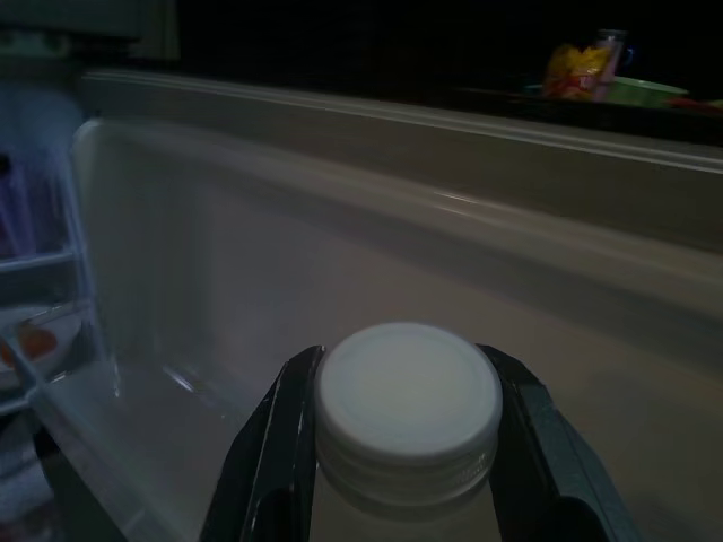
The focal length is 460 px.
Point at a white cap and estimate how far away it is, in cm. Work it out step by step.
Position in the image: (407, 391)
Endpoints: (316, 415), (501, 415)
Size in pixels = 501 − 316 = 185 px
True size ≈ 3.2 cm
Depth = focal length × true size ÷ size in pixels = 460 × 3.2 ÷ 185 = 8.0 cm
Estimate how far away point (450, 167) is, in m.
0.158
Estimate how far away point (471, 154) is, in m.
0.151
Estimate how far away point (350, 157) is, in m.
0.188
